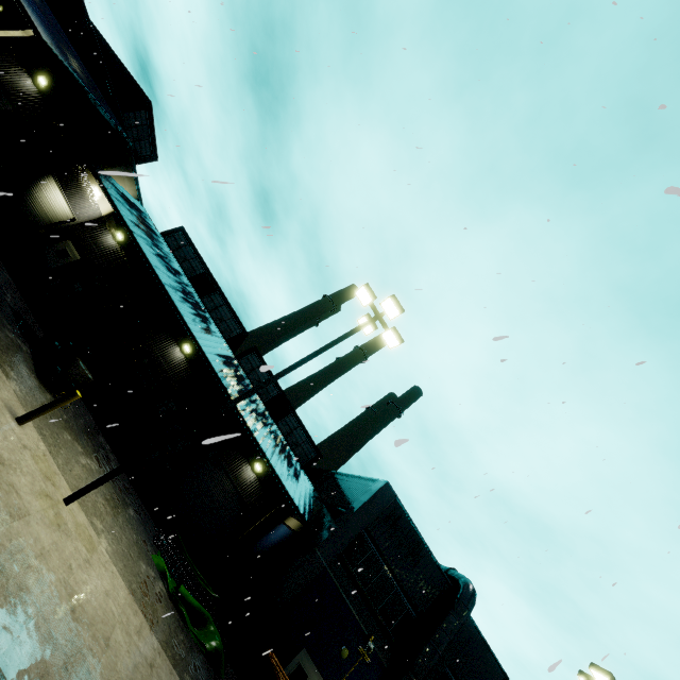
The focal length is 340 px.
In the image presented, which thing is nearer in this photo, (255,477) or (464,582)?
(464,582)

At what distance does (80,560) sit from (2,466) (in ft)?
7.73

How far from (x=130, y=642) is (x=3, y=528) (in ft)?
12.1

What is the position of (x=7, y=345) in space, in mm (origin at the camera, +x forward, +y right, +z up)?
(10148, -9911, -174)

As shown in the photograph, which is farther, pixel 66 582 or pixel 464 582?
pixel 464 582

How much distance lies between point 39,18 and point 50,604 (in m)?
22.8

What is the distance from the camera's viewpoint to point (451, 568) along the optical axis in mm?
20016

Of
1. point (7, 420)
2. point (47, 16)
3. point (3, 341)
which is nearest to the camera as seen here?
point (7, 420)

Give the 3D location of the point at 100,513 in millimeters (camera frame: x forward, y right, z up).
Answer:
(9586, -6755, -4898)

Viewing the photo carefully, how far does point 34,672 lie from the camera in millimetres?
4062

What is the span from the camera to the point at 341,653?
15.6 m

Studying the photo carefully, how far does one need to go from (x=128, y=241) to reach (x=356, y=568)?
2533 centimetres

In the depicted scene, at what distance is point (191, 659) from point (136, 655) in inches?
183

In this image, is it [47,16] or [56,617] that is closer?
[56,617]

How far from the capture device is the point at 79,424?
500 inches

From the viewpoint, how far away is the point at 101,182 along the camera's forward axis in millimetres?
18484

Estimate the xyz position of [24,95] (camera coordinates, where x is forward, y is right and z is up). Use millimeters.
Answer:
(18328, -16982, 13202)

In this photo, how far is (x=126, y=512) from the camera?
12141mm

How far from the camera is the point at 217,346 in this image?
21.7 metres

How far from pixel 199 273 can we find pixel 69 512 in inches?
938

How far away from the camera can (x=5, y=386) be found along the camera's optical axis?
7926mm

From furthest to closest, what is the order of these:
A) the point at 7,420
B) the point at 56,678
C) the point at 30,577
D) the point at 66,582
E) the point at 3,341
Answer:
the point at 3,341 > the point at 7,420 > the point at 66,582 > the point at 30,577 > the point at 56,678

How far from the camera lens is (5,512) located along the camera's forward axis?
526cm
